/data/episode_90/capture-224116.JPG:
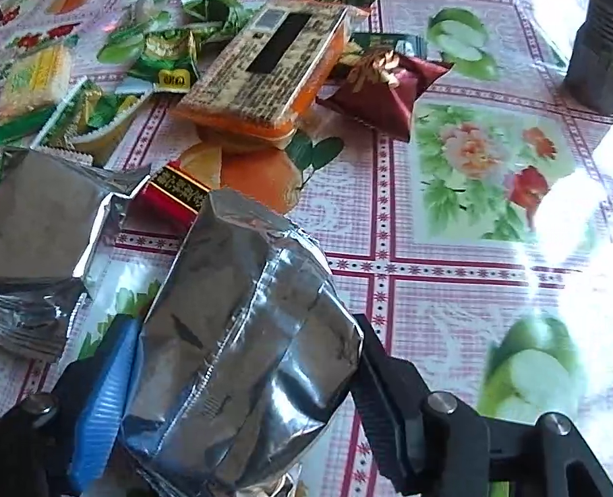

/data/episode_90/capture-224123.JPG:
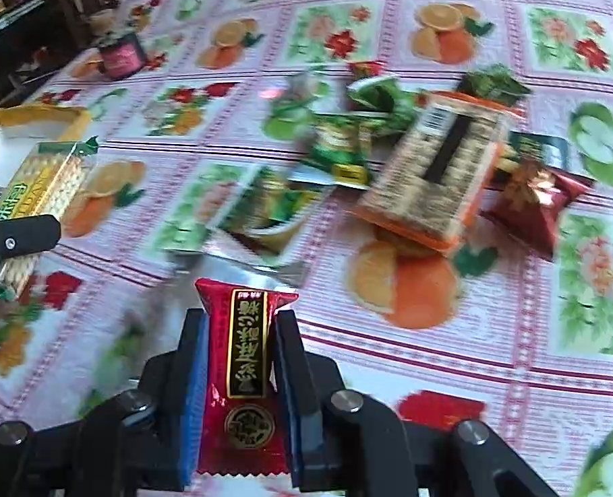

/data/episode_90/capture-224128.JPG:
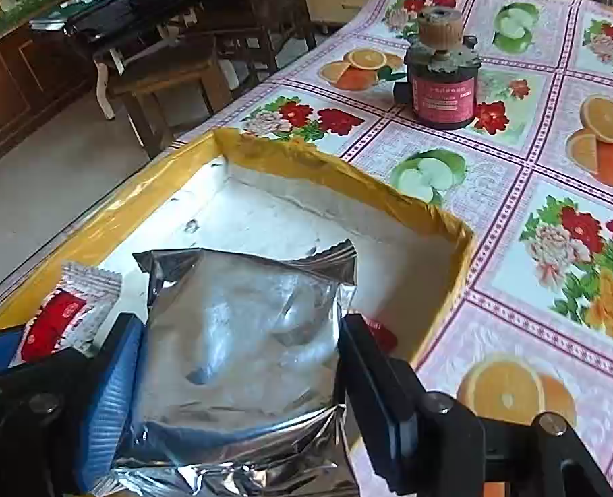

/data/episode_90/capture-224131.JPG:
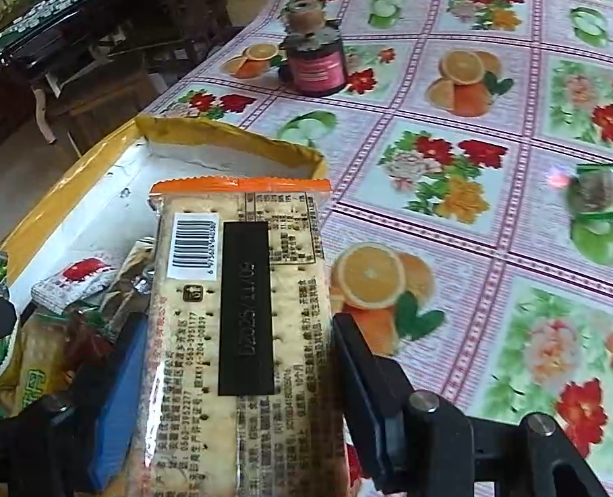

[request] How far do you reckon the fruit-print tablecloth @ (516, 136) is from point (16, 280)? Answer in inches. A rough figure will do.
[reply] 16 inches
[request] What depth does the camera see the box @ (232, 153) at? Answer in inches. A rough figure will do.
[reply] Its depth is about 12 inches.
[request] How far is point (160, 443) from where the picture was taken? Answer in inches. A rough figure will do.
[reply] Maybe 3 inches.
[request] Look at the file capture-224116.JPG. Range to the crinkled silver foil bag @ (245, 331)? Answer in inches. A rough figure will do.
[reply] Approximately 4 inches.
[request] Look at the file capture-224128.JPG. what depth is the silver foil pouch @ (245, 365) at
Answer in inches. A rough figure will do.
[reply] Approximately 4 inches.
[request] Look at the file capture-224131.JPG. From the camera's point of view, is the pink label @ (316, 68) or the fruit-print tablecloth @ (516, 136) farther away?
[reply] The pink label is deeper.
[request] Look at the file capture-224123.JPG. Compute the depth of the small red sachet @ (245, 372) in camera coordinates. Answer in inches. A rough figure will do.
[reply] 4 inches, roughly.
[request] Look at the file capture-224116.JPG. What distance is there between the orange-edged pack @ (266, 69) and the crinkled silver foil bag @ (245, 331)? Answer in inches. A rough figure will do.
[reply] Just about 6 inches.
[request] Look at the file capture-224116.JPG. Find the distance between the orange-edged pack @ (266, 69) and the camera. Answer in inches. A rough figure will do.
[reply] 8 inches.
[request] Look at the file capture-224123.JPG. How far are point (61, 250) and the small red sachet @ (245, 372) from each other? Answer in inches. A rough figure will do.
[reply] About 9 inches.
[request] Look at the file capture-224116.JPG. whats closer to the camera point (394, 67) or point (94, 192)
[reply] The closer one is point (94, 192).
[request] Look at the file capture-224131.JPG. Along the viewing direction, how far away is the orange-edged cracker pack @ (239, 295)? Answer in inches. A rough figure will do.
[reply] Depth: 5 inches.
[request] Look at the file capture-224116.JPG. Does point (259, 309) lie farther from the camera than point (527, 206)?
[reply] No.
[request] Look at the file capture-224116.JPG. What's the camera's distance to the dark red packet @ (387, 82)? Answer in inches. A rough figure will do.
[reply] Close to 7 inches.
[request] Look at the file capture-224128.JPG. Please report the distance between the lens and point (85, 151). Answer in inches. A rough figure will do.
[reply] Roughly 73 inches from the viewpoint.
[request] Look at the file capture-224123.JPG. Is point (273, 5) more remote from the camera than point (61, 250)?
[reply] Yes.
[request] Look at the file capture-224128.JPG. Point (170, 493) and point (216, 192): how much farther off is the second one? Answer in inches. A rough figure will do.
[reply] It's 8 inches deeper.
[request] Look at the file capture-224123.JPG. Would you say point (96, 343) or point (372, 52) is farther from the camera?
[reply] Point (372, 52) is farther.
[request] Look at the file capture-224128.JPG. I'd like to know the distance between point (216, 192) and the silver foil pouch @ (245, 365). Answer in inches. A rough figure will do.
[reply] Roughly 8 inches.
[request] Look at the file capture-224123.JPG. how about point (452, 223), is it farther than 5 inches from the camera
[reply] Yes.
